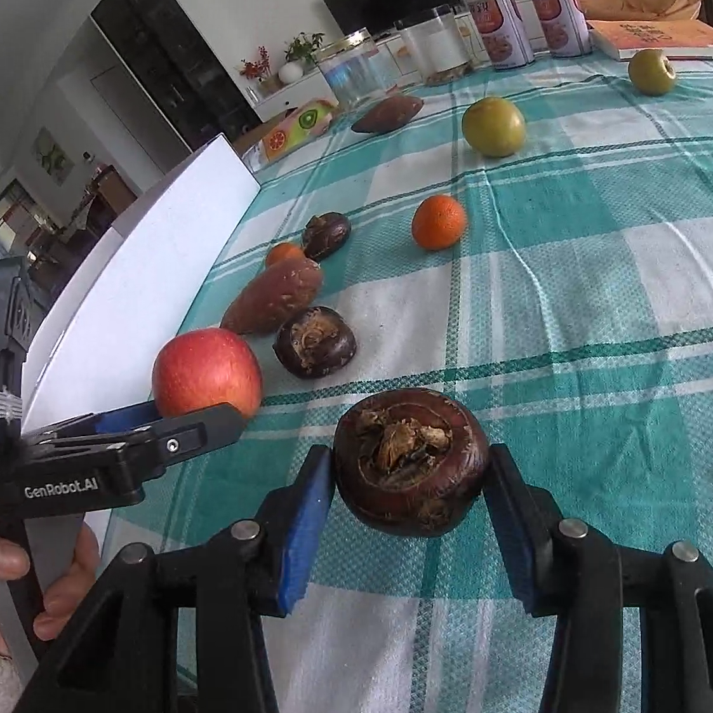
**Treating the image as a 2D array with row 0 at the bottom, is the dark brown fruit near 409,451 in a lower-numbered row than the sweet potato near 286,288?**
yes

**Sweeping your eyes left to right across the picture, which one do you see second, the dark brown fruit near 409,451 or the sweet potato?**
the dark brown fruit

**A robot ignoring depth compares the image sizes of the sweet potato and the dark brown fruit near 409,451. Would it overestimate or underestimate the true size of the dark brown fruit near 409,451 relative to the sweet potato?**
overestimate

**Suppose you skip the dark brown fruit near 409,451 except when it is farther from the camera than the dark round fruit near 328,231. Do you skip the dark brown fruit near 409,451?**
yes

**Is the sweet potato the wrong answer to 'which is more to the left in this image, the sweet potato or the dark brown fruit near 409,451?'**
no

